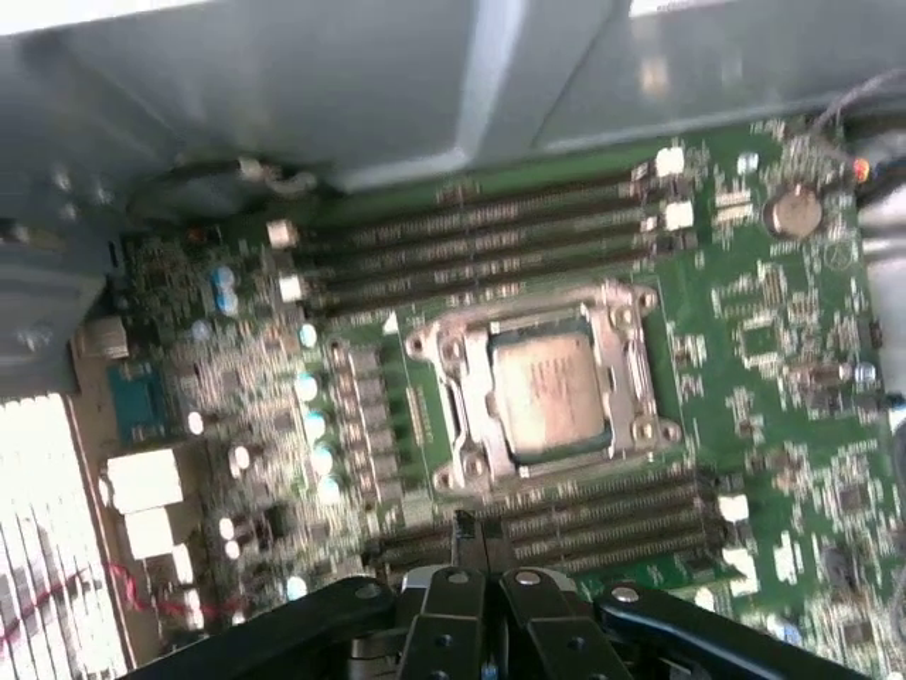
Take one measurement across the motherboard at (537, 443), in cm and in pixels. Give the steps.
True size ≈ 28.8 cm
Opposite edges: (202, 498), (883, 388)
Size in the image = √((883 - 202)² + (498 - 388)²) = 690 px
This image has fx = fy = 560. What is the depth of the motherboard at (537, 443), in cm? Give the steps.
Distance = focal length · true size / size in the image = 560 · 28.8 / 690 = 23.4 cm
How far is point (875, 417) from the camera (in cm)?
23.8
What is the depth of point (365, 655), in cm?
9.5
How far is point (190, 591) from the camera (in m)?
0.212
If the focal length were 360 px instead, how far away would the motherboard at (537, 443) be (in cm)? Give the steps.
Distance = focal length · true size / size in the image = 360 · 28.8 / 690 = 15.0 cm
